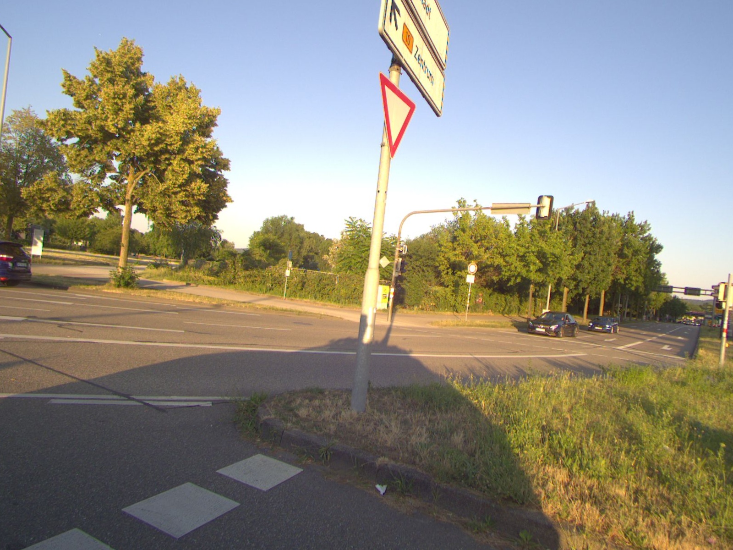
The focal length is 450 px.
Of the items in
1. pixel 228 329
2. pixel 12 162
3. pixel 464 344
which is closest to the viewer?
pixel 228 329

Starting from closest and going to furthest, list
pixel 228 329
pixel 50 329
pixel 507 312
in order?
1. pixel 50 329
2. pixel 228 329
3. pixel 507 312

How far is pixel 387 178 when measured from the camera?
15.9 feet

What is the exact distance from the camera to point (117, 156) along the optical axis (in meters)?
21.9

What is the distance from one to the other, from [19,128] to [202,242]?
21936 millimetres

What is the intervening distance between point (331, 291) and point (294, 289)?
253cm

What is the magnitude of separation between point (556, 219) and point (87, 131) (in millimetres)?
35457

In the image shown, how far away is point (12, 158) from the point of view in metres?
26.6

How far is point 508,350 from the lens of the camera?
1505 centimetres

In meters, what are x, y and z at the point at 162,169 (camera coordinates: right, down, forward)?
(-8.47, -4.19, 19.27)

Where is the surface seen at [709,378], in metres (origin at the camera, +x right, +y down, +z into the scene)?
(7.89, 2.29, 10.02)

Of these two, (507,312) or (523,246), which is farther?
(507,312)

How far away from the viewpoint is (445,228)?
37.4 meters

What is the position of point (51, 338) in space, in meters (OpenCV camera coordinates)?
(-5.44, 1.05, 8.03)

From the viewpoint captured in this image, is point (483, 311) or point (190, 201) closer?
point (190, 201)

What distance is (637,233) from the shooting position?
5499 centimetres

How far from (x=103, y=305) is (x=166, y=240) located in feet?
134

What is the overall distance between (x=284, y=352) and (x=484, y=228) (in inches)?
1021

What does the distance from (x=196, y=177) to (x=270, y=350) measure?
15.4m

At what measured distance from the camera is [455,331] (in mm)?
22359

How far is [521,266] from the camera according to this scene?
3278 centimetres

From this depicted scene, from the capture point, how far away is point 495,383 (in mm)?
8440
